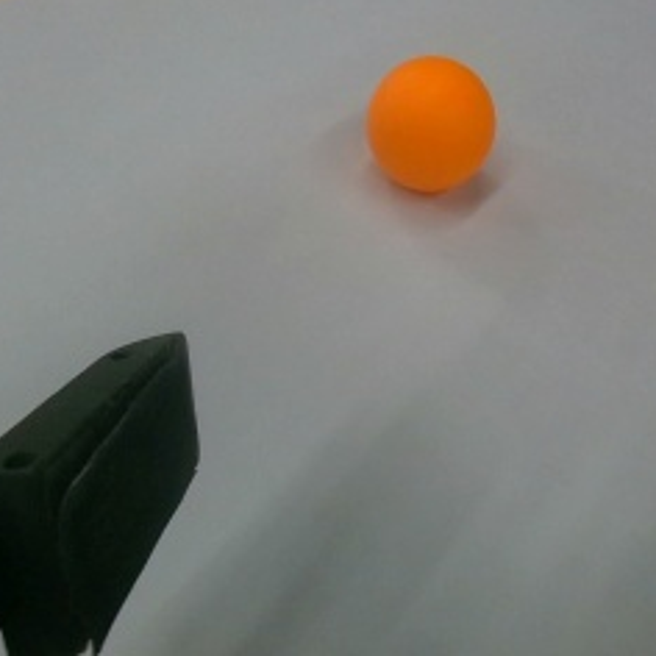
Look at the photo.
need width of the ball
Report lengths in mm.
approx. 39 mm

If I'm looking through this camera, how far away is the ball? Report lengths in mm.
approx. 172 mm

